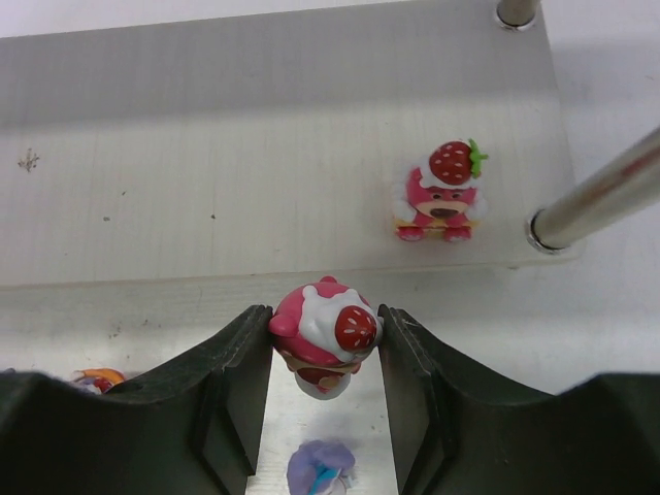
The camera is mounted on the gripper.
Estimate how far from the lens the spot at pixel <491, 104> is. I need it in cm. 26.7
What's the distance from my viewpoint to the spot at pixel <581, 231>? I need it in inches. 8.1
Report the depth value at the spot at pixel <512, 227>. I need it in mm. 247
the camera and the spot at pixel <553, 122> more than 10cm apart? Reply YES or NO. YES
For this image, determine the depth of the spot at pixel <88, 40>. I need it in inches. 12.0
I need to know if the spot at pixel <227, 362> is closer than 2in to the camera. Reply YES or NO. NO
